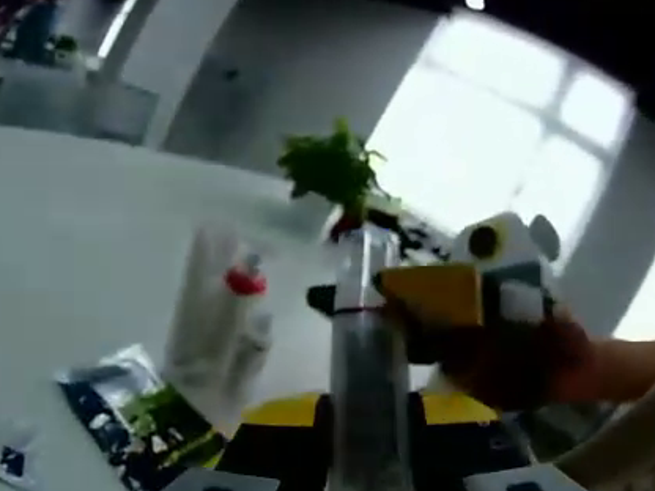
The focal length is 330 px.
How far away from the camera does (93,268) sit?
1.305ft

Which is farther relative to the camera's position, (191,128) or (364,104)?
(191,128)

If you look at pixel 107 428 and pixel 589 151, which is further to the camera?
pixel 589 151

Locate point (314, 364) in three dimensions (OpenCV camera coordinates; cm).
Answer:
(-2.2, 17.4, 47.0)

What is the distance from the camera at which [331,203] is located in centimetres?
107.4

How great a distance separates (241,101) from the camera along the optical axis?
2847mm

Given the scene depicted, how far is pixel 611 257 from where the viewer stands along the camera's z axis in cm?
169.0

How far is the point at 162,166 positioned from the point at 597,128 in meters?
2.645

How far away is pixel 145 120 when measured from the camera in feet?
5.585

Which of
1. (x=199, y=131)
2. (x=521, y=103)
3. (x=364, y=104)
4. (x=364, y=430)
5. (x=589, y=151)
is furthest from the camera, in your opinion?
(x=199, y=131)

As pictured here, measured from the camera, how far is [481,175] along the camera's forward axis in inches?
84.39

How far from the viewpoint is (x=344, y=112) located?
2.538 m

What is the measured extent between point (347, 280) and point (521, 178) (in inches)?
93.02

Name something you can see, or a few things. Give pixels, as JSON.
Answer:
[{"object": "tabletop", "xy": [27, 225]}, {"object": "clear bottle", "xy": [364, 384]}]

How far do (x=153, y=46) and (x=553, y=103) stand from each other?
302.5 cm

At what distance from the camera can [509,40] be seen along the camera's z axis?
1.982 m

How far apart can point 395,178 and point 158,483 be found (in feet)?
7.916

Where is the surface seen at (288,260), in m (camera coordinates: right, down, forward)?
(-0.092, 0.036, 0.799)
